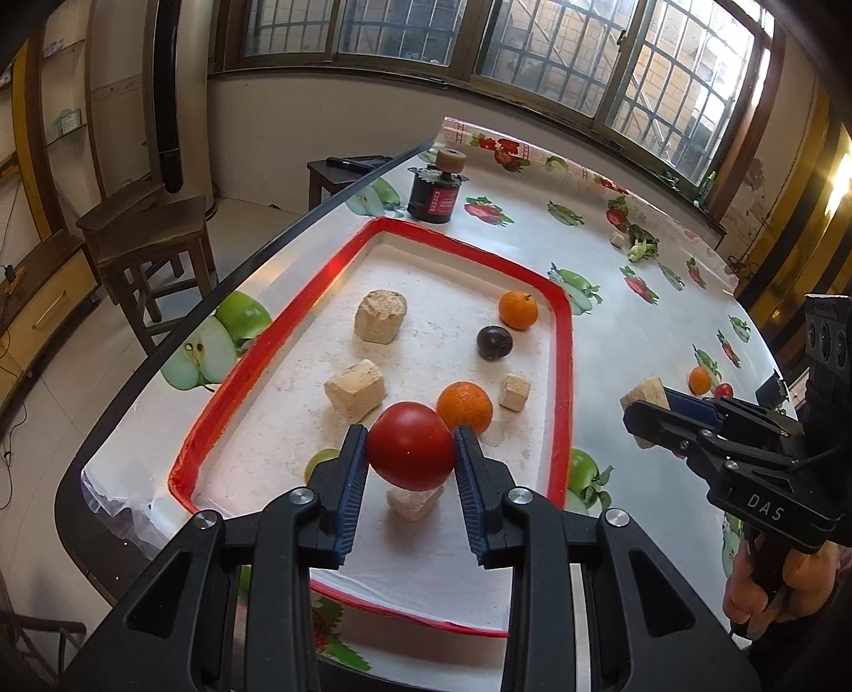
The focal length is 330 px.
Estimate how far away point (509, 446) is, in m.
0.211
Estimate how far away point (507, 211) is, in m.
0.460
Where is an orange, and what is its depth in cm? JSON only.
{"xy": [463, 404], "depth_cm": 18.9}
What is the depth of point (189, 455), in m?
0.139
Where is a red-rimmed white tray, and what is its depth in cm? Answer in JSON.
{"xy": [246, 450], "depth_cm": 17.3}
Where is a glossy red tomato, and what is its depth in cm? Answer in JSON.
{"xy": [409, 443], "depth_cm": 10.7}
